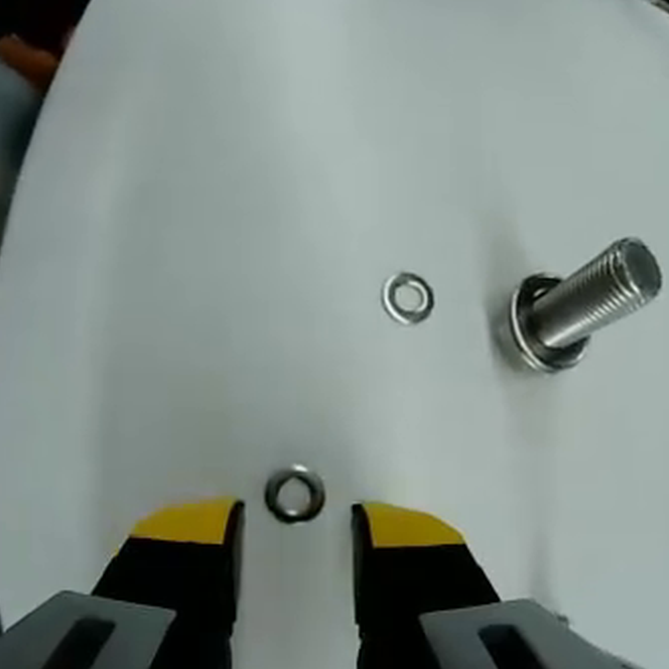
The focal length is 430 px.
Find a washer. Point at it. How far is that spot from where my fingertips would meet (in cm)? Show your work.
Where the fingertips would meet: pixel (290, 515), depth ≈ 12.5 cm
Washer: pixel (295, 494), depth ≈ 13.2 cm
Ahead = object depth − fingertip depth = 13.2 − 12.5 = 0.7 cm
Right of the fingertips ≈ 0.2 cm
Down from the fingertips ≈ -0.5 cm
Distance = √(ahead² + right² + down²) = √(0.7² + 0.2² + (-0.5)²) = 0.9 cm
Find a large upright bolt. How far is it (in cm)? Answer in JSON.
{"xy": [585, 301], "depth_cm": 10.0}
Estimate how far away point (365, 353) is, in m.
0.146
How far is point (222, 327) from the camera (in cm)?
15.0
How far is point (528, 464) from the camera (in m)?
0.130
